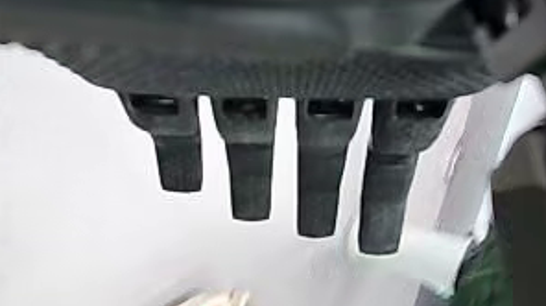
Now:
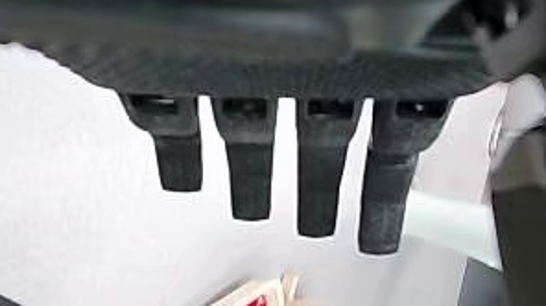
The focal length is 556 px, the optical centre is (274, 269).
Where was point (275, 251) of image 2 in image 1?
[230, 264]
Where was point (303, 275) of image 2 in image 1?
[253, 292]
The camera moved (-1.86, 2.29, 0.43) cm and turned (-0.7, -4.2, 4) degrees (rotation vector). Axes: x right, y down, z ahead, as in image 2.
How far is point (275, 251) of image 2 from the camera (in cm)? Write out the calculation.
Same point in image 1: (230, 264)
Lens distortion: small
With the camera's turn undone = (230, 264) rotated by (0.7, 4.2, -4) degrees = (270, 259)
Shift in y = 259 − 251 = 8 px, too small to triangulate
Depth ≈ 132.6 cm
